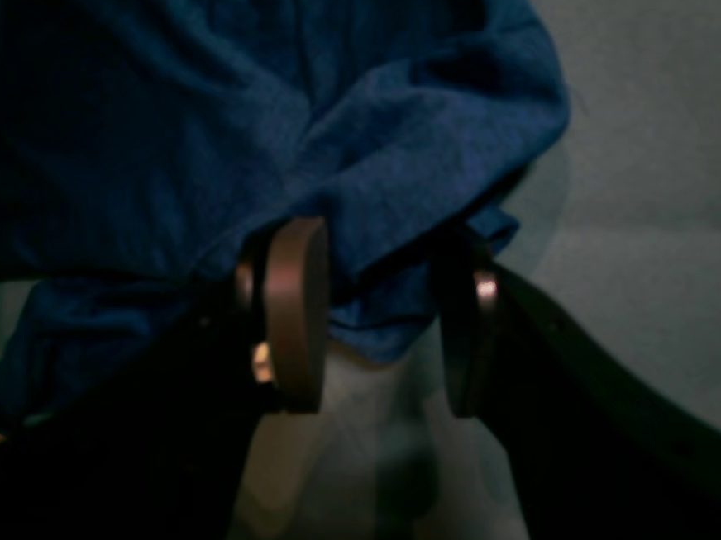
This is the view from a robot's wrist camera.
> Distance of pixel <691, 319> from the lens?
About 12.1 cm from the camera.
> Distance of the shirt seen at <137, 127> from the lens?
About 23.5 cm from the camera.
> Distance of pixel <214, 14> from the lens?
About 21.7 cm from the camera.
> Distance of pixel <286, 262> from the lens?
About 8.7 cm from the camera.
